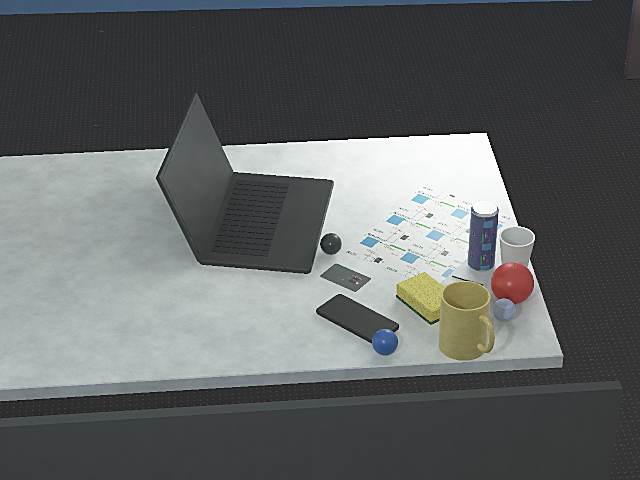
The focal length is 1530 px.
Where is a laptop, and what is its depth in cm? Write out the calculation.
Pixel: (239, 204)
Opposite edges: (165, 156), (315, 254)
Size in the image = sqrt((315 - 165)^2 + (254 - 156)^2) = 179 px
Real size ≈ 35.0 cm
Depth = focal length * real size / size in the image = 1530 * 35.0 / 179 = 299.2 cm
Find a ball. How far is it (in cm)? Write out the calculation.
Pixel: (385, 342)
Opposite edges: (385, 329), (385, 355)
Size in the image = 355 - 329 = 26 px
Real size ≈ 4.6 cm
Depth = focal length * real size / size in the image = 1530 * 4.6 / 26 = 270.7 cm
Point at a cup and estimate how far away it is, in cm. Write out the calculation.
Pixel: (516, 245)
Opposite edges: (500, 244), (531, 247)
Size in the image = sqrt((531 - 500)^2 + (247 - 244)^2) = 31 px
Real size ≈ 5.8 cm
Depth = focal length * real size / size in the image = 1530 * 5.8 / 31 = 286.3 cm
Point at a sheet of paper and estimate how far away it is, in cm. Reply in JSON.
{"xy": [421, 235], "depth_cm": 306.4}
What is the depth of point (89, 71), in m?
5.157
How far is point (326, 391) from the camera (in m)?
3.802
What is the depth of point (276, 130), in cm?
483.7
